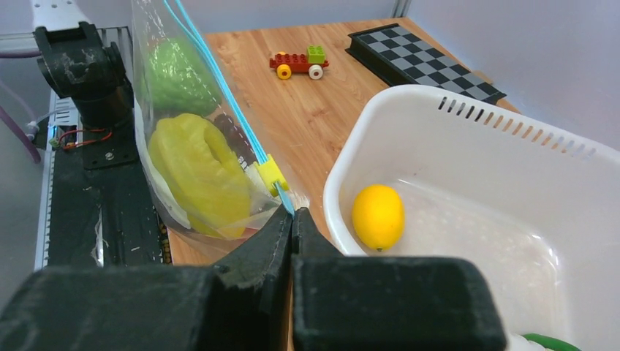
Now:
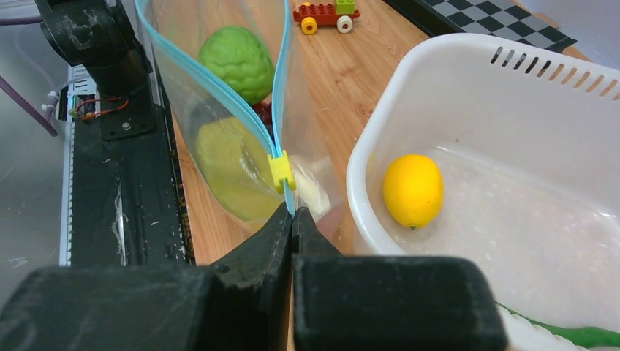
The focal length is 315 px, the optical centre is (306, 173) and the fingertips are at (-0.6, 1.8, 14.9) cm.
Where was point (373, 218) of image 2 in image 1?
[348, 235]
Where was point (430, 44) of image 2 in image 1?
[390, 92]
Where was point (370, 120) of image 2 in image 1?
[341, 153]
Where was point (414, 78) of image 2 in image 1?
[377, 120]
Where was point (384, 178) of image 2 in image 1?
[353, 205]
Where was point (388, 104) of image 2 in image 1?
[356, 140]
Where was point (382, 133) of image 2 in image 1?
[351, 164]
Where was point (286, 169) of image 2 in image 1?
[276, 172]
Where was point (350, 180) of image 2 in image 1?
[326, 202]
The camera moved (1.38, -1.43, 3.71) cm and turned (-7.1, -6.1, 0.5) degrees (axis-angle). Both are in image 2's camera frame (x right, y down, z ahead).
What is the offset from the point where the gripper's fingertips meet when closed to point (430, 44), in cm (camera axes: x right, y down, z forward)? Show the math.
Same point in image 1: (390, 92)
Lens distortion: small
With the camera's turn undone = (390, 92) rotated by (7.1, 6.1, -0.5) degrees = (431, 44)
Disparity in x = 431 - 430 = 1 px, too small to triangulate
Estimated depth ≈ 31.8 cm
Right of the camera = (x - centre x) × depth / focal length = (430 - 306) × 31.8 / 315 = 12.5 cm
Down from the camera = (y - centre y) × depth / focal length = (44 - 173) × 31.8 / 315 = -13.0 cm
From the fingertips = (right, down, depth) - fingertips = (12.5, -13.0, 31.8) - (-0.6, 1.8, 14.9) = (13.1, -14.8, 16.9) cm
Would closing now pinch that exact spot? no
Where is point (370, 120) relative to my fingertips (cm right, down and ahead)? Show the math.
Same point in image 1: (341, 153)
Lens distortion: small
With the camera's turn undone = (341, 153) rotated by (7.1, 6.1, -0.5) degrees = (376, 112)
Disparity in y = 112 - 120 = -8 px, too small to triangulate
Estimated depth ≈ 27.1 cm
Right of the camera = (x - centre x) × depth / focal length = (370 - 306) × 27.1 / 315 = 5.5 cm
Down from the camera = (y - centre y) × depth / focal length = (120 - 173) × 27.1 / 315 = -4.6 cm
From the fingertips = (right, down, depth) - fingertips = (5.5, -4.6, 27.1) - (-0.6, 1.8, 14.9) = (6.1, -6.4, 12.2) cm
Would closing now pinch that exact spot? no
